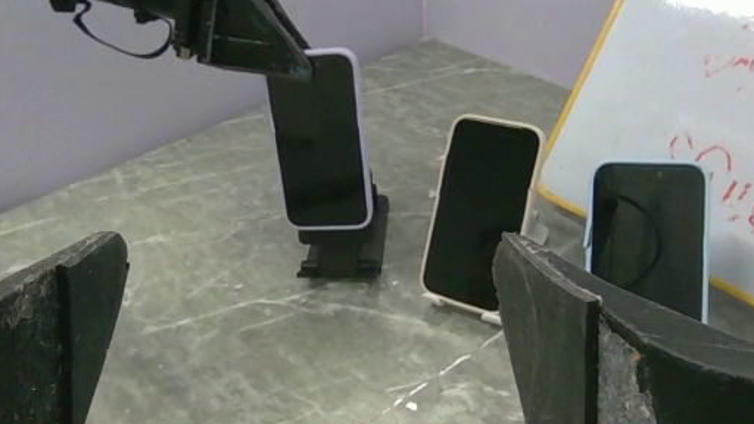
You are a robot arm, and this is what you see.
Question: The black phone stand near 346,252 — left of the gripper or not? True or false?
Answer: false

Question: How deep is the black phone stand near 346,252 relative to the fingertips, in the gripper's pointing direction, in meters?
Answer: around 0.226 meters

